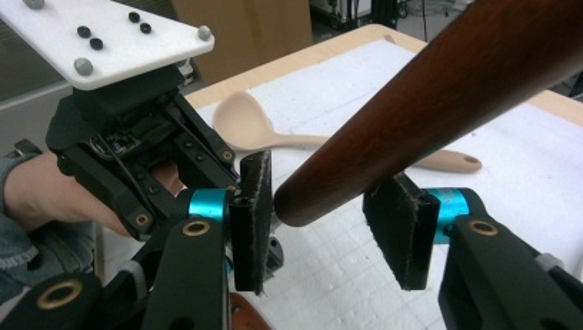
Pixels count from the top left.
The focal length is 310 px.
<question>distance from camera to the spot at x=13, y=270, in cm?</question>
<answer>21.6 cm</answer>
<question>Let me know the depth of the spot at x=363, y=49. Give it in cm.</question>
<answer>54.9 cm</answer>
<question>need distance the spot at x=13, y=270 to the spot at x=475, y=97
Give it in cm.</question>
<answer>29.4 cm</answer>
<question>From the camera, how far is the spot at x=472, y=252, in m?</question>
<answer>0.061 m</answer>
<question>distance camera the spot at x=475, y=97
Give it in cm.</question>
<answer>5.6 cm</answer>
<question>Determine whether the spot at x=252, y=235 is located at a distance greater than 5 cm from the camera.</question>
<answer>Yep</answer>
